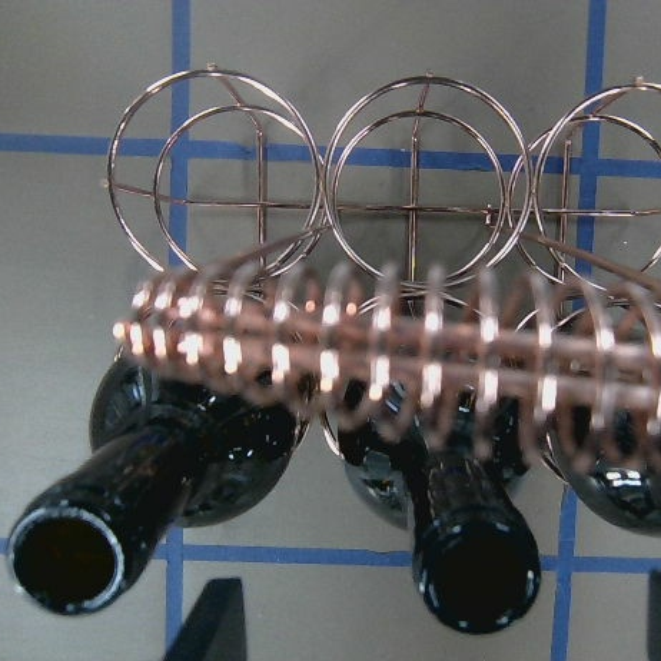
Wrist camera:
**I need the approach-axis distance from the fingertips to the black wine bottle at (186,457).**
2.2cm more.

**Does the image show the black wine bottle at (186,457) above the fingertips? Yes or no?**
Yes.

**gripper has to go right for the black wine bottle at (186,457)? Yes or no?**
No

